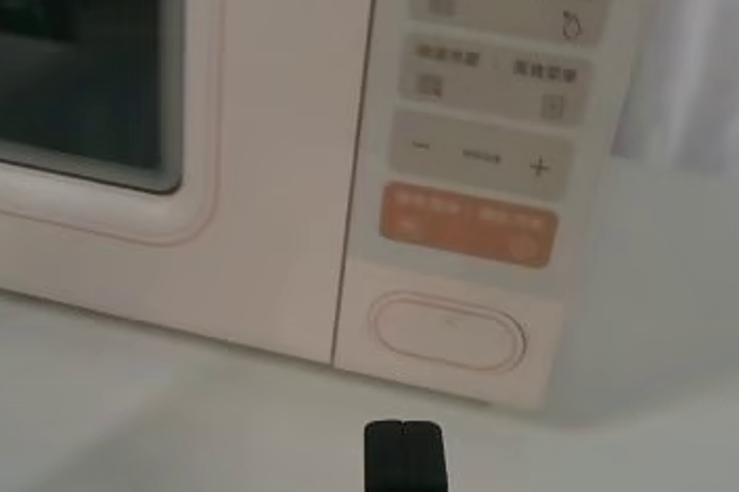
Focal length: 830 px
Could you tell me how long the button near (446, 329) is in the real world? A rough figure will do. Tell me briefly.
Approximately 6 cm.

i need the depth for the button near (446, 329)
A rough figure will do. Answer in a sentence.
I'd say 30 cm.

